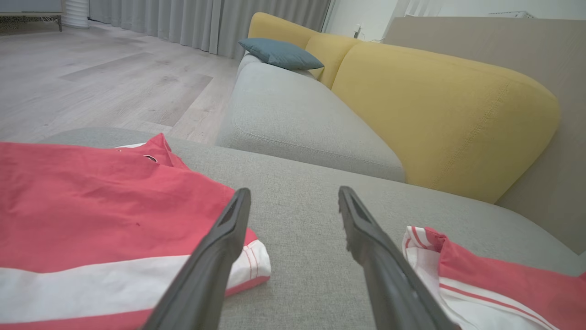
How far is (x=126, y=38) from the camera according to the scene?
95.91 inches

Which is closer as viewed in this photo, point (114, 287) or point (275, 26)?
point (114, 287)

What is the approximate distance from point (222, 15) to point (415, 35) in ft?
9.102

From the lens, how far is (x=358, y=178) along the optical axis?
1.384ft

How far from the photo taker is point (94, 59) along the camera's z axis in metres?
1.580

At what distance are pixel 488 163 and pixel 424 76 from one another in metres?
0.349

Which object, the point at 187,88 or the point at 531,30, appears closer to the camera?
the point at 531,30

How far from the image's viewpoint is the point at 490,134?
55.7 cm

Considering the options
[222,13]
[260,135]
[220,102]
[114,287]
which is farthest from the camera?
[222,13]

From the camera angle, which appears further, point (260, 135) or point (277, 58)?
point (277, 58)

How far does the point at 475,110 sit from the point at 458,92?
0.084 metres

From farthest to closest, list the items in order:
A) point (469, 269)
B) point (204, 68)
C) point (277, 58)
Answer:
point (204, 68) → point (277, 58) → point (469, 269)

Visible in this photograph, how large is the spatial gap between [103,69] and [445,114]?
6.608 ft

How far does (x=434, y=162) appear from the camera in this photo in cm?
64.8

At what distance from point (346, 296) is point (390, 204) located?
20.2cm

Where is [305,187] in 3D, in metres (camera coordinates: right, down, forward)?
(0.017, 0.018, 0.334)

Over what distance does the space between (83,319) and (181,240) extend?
3.02 inches

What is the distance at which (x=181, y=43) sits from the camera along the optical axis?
3086 mm

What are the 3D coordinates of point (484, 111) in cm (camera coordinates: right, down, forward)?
(48.2, -16.2, 54.9)

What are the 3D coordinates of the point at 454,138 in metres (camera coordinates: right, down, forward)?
(0.439, -0.099, 0.601)

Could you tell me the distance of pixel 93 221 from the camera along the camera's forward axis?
169 millimetres

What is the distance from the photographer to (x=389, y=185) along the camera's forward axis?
44.0 cm

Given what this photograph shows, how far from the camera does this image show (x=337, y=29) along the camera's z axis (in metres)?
2.575
